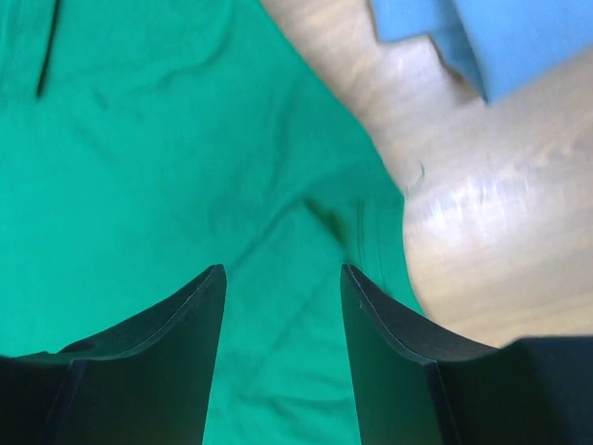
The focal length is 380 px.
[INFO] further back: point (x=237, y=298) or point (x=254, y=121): point (x=237, y=298)
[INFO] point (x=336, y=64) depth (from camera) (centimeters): 20.0
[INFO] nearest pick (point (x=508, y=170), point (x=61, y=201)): point (x=508, y=170)
